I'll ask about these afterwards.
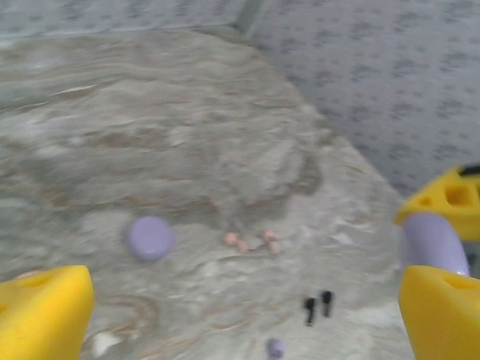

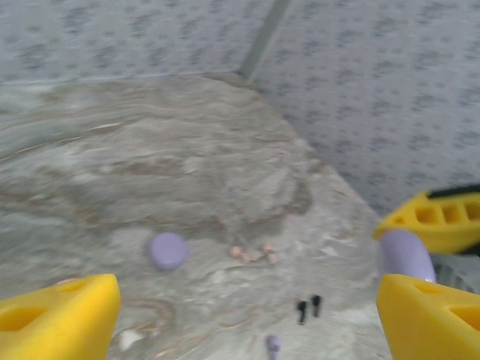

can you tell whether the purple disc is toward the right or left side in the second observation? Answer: left
